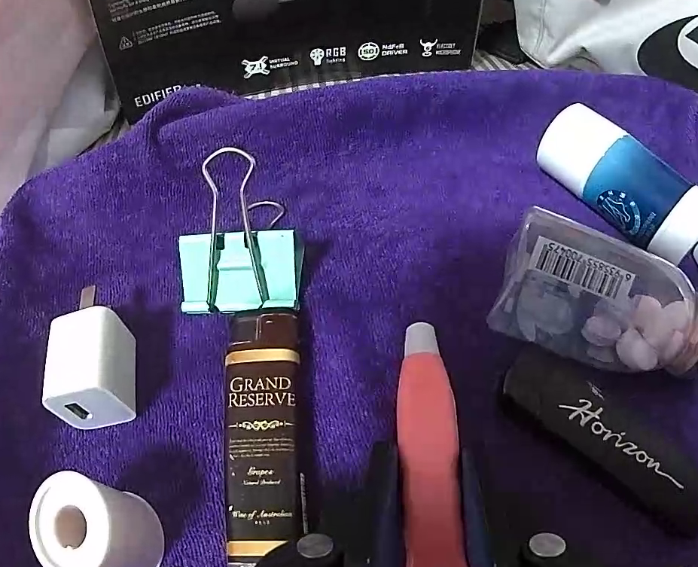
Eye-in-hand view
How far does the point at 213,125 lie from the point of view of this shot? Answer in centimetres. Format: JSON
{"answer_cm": 17.4}
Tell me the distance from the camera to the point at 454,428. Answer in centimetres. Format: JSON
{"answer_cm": 11.7}
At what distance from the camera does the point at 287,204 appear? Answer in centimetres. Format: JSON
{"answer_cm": 18.3}
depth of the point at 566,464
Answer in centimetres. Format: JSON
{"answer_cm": 11.8}
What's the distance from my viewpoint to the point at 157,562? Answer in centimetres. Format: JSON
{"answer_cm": 10.8}
